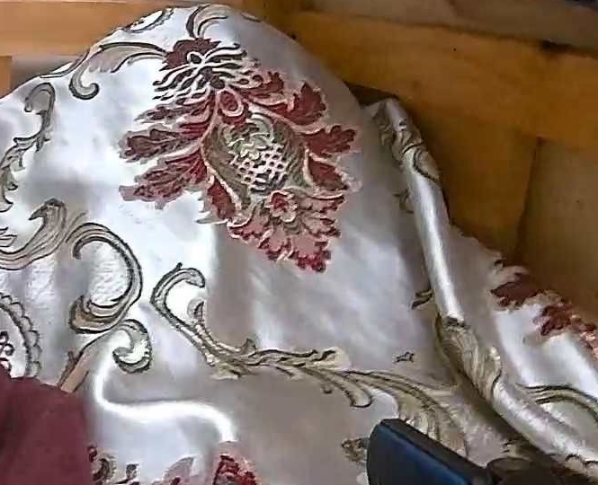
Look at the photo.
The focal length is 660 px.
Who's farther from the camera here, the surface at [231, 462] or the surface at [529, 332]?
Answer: surface at [529, 332]
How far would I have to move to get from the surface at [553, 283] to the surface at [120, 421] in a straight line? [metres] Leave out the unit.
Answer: 0.264
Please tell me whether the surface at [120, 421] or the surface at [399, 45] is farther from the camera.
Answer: surface at [399, 45]
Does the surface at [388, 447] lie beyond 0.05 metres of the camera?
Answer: yes
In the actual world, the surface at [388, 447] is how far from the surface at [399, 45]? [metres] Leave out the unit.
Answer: 0.388
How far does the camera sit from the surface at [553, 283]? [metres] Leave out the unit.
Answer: 0.379
